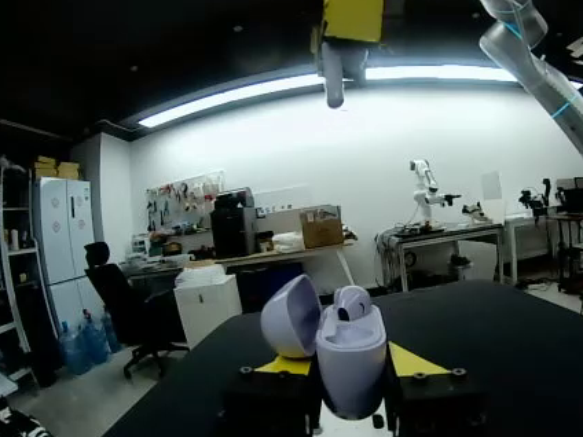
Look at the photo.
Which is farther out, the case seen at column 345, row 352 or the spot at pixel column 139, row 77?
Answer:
the spot at pixel column 139, row 77
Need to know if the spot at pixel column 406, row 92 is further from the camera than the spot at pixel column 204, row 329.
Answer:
yes
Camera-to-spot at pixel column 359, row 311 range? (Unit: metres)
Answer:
0.10m
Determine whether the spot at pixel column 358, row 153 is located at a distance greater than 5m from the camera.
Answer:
no
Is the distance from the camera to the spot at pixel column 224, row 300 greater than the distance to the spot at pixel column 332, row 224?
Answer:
no
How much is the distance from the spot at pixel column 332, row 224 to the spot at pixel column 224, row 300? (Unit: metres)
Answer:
1.11m
